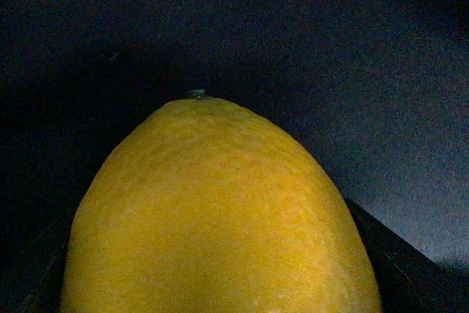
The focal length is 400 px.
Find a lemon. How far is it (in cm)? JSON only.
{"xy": [212, 228], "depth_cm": 6.4}
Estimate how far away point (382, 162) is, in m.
0.11
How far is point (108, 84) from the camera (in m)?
0.12
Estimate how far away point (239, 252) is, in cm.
6.2
